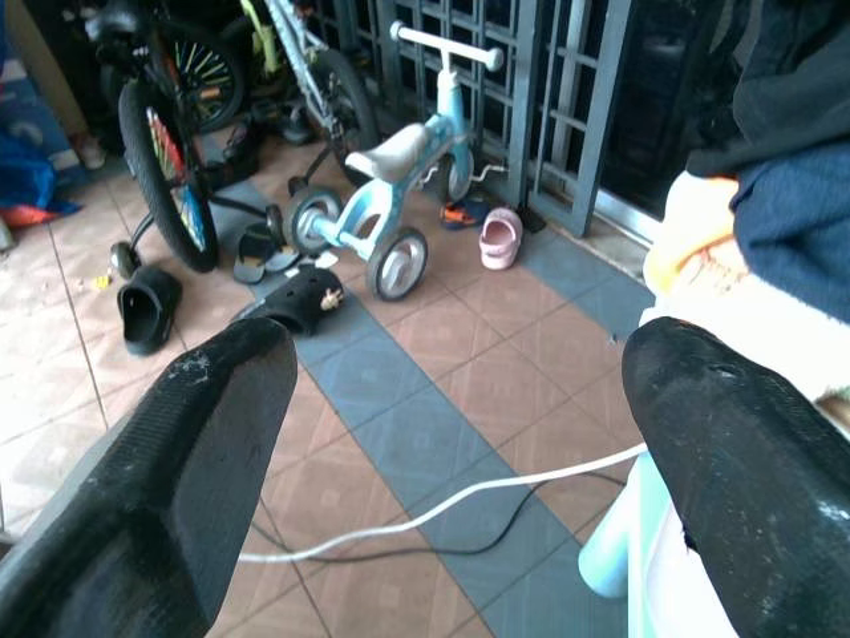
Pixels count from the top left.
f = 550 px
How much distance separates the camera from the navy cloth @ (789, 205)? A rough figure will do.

approx. 224 millimetres

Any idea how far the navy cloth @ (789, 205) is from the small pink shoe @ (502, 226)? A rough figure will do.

approx. 1140 millimetres

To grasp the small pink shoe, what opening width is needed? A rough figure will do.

approx. 100 millimetres

